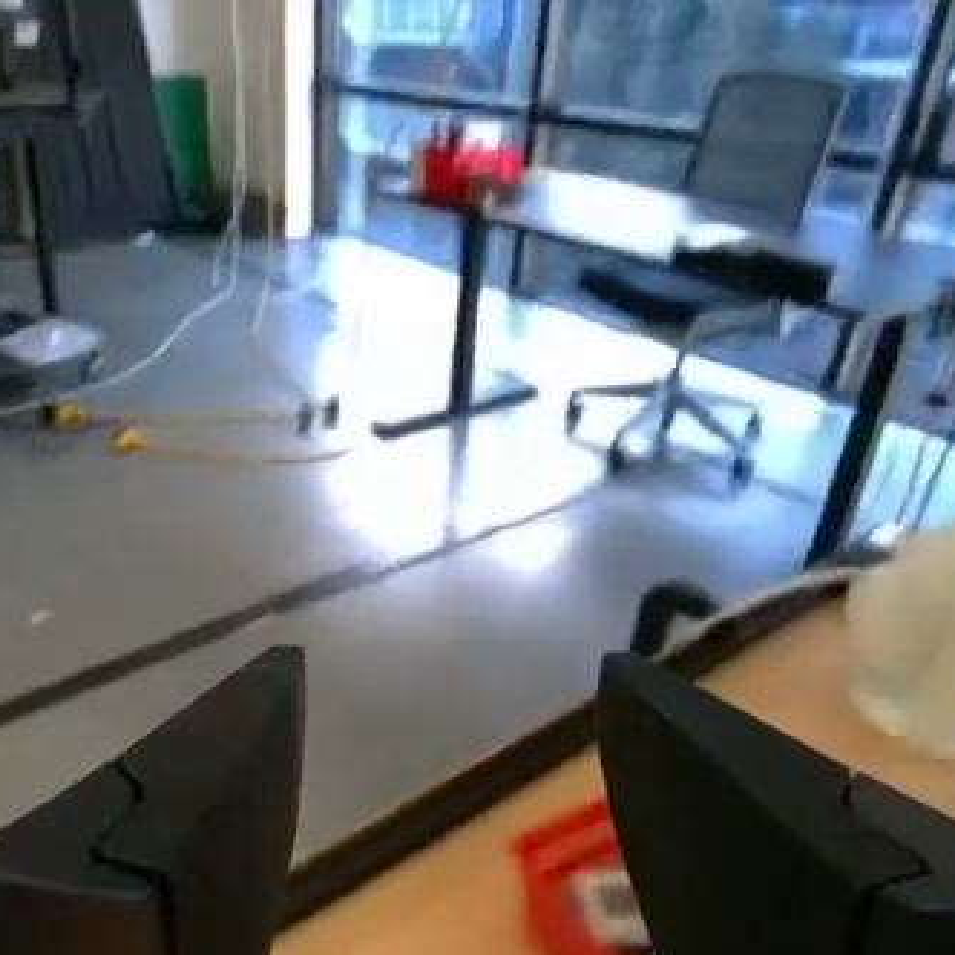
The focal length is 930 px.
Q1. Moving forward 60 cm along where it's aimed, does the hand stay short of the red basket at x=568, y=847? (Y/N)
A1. N

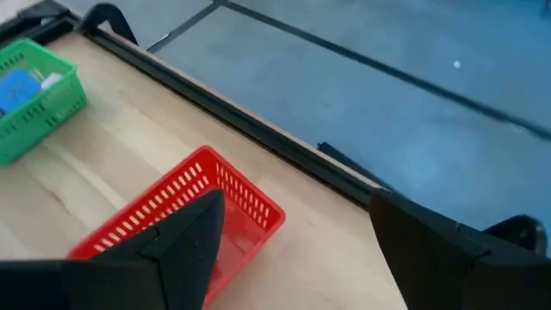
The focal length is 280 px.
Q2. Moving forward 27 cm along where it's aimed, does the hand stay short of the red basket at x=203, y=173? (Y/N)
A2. N

